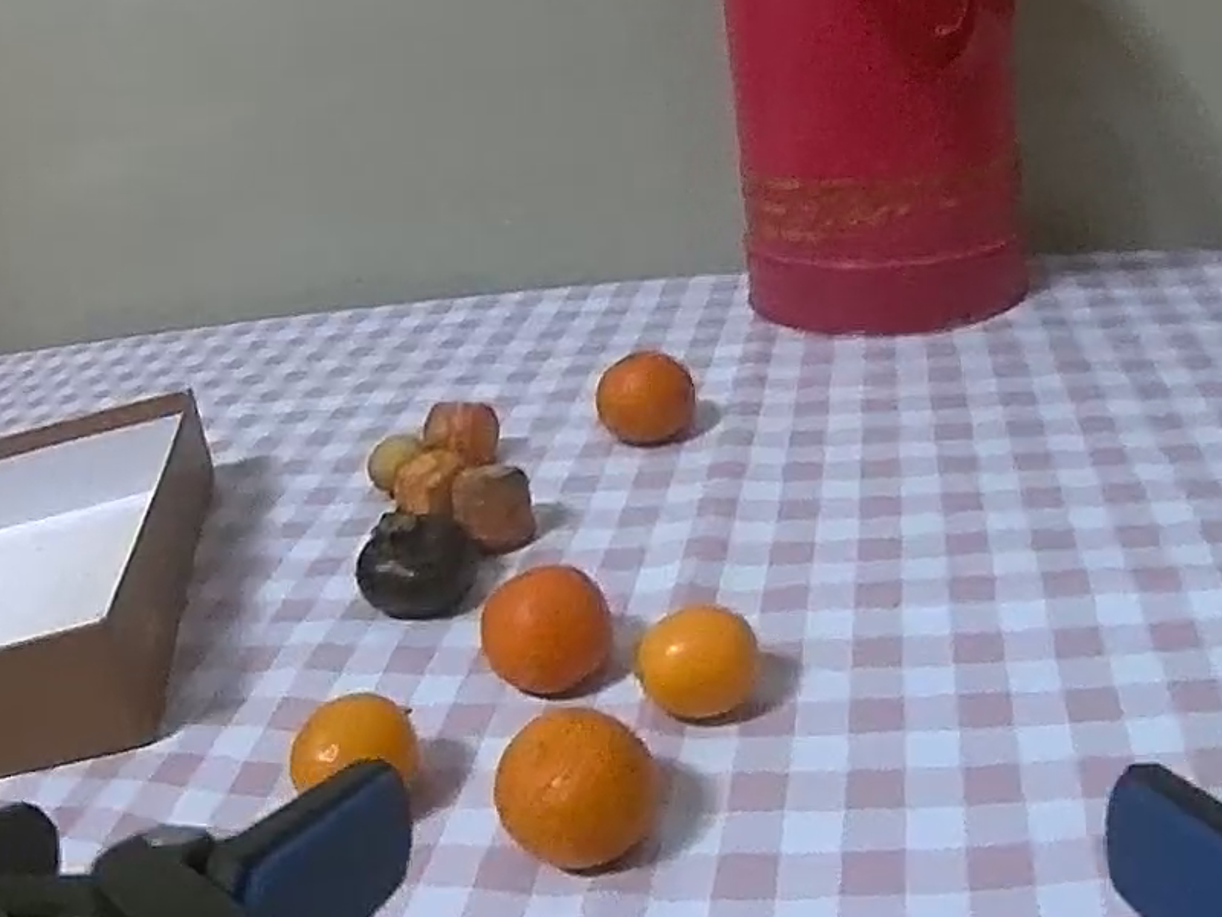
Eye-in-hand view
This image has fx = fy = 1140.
The orange at 576,780 width?
[1] 3.8 centimetres [2] 1.8 centimetres
1
Of the dark fruit at 414,566 and the orange at 576,780, which lies nearer to the camera?
[1] the dark fruit [2] the orange
2
